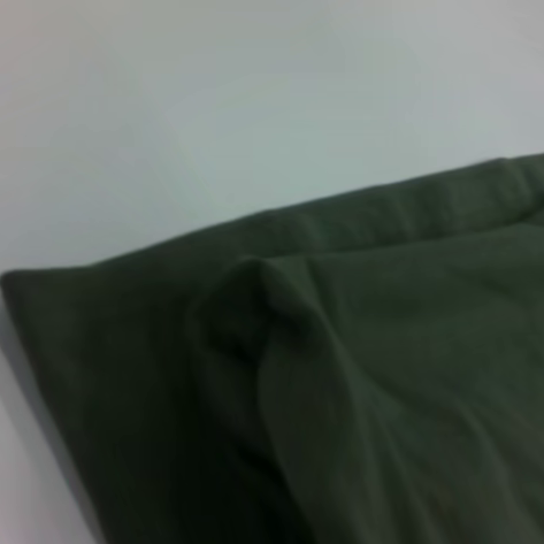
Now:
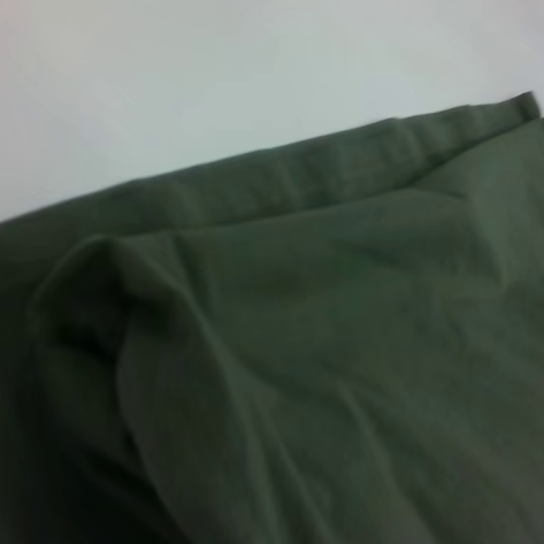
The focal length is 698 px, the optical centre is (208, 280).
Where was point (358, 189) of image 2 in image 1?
[469, 224]
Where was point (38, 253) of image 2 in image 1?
[189, 271]
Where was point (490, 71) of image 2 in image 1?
out of view
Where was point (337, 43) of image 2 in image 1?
[446, 87]
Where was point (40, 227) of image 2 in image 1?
[190, 248]
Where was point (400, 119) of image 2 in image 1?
[509, 158]
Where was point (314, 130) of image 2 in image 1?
[426, 168]
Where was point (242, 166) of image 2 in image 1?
[360, 199]
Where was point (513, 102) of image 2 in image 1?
out of view
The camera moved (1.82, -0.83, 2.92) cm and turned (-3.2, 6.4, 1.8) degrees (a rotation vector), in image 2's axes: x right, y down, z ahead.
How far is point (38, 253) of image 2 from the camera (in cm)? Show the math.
Same point in image 1: (189, 271)
Lens distortion: small
Corrected for the turn = (189, 271) rotated by (3.2, -6.4, -1.8) degrees = (109, 233)
Parallax in x = 109 - 38 = 71 px
Pixels from centre = 109 - 208 = -99 px
Depth = (focal length × move right - pixels from centre × move ahead) / parallax = (698 × 1.82 - (-99) × 2.92) / 71 = (1270.36 - (-289.08)) / 71 = 1559.44 / 71 = 22.0 cm
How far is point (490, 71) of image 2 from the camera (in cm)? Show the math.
Same point in image 1: out of view, so can't triangulate
Depth ≈ 54.2 cm
